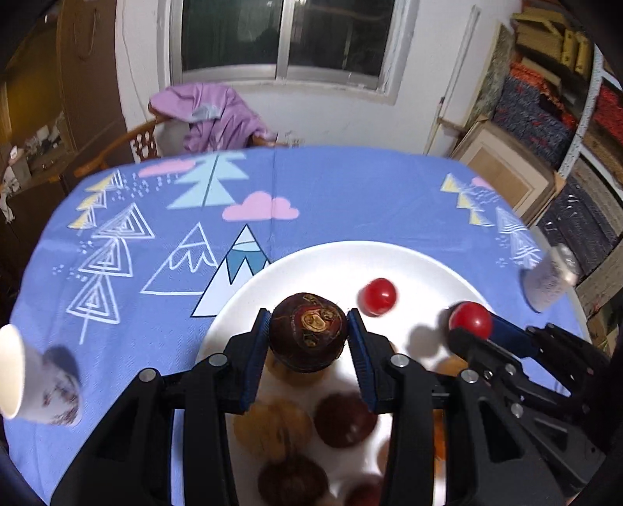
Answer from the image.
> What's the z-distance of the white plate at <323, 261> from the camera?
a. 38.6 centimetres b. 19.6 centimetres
b.
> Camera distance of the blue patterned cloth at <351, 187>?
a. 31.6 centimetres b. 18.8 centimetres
a.
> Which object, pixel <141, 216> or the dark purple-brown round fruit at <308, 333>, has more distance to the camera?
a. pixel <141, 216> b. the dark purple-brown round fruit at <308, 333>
a.
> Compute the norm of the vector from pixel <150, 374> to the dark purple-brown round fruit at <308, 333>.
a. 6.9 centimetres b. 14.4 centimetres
a.
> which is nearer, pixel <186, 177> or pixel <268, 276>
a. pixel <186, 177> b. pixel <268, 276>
b.
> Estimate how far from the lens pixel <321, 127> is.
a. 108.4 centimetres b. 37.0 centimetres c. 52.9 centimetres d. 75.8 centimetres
a.
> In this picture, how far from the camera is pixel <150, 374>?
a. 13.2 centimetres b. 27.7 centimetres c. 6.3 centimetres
c.
